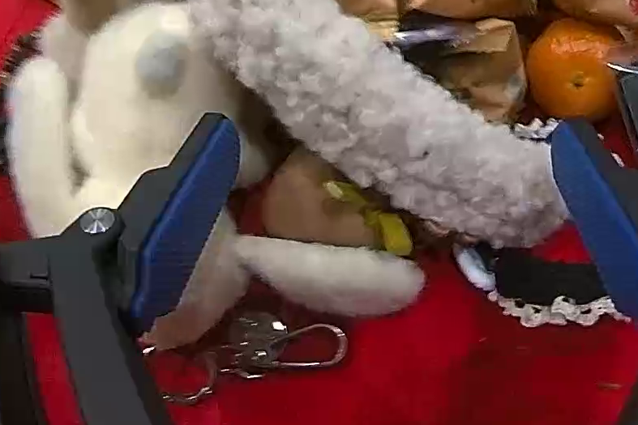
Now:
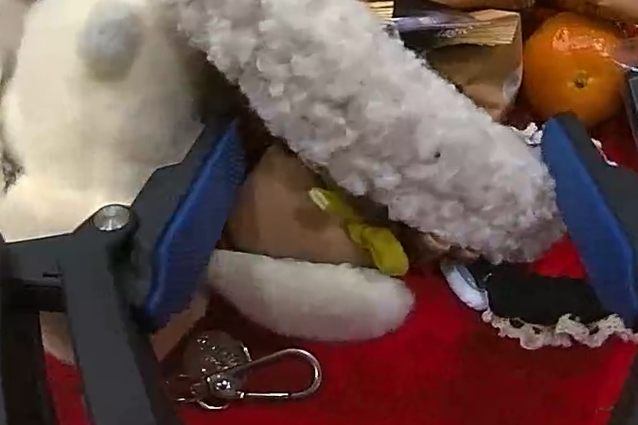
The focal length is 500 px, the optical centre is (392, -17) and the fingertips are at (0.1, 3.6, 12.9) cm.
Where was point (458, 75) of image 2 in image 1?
[464, 79]
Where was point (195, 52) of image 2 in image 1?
[230, 73]
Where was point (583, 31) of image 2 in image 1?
[580, 35]
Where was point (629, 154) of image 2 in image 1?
[627, 148]
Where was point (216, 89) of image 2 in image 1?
[251, 102]
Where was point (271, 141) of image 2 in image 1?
[295, 143]
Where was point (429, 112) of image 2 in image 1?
[418, 117]
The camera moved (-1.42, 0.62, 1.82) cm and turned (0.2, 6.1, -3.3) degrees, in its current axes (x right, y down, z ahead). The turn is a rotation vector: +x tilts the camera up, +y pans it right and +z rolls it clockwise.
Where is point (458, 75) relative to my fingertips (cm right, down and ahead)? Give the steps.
In image 1: (464, 79)
Lens distortion: small
Without the rotation = (464, 79) rotated by (-0.2, -6.1, 3.3) degrees = (405, 82)
Disparity in x = 405 − 458 = -53 px
Pixels from centre = 405 − 392 = 13 px
Depth = (focal length × move right − pixels from centre × move ahead) / disparity = (500 × (-1.42) − 13 × 1.82) / (-53) = (-710 − 23.66) / (-53) = -733.66 / (-53) = 13.8 cm
Right of the camera = (x − centre x) × depth / focal length = (458 − 392) × 13.8 / 500 = 1.8 cm
Down from the camera = (y − centre y) × depth / focal length = (75 − (-17)) × 13.8 / 500 = 2.5 cm
From the fingertips = (right, down, depth) − fingertips = (1.8, 2.5, 13.8) − (0.1, 3.6, 12.9) = (1.7, -1.1, 0.9) cm
Would the fingertips close on that exact spot? maybe
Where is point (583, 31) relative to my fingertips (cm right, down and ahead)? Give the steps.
In image 1: (580, 35)
Lens distortion: small
Without the rotation = (580, 35) rotated by (-0.2, -6.1, 3.3) degrees = (518, 44)
Disparity in x = 518 − 583 = -65 px
Pixels from centre = 518 − 392 = 126 px
Depth = (focal length × move right − pixels from centre × move ahead) / disparity = (500 × (-1.42) − 126 × 1.82) / (-65) = (-710 − 229.32) / (-65) = -939.32 / (-65) = 14.5 cm
Right of the camera ≈ 5.8 cm
Down from the camera ≈ 1.5 cm
From the fingertips = (right, down, depth) − fingertips = (5.8, 1.5, 14.5) − (0.1, 3.6, 12.9) = (5.7, -2.1, 1.6) cm
Would the fingertips close on that exact spot? no
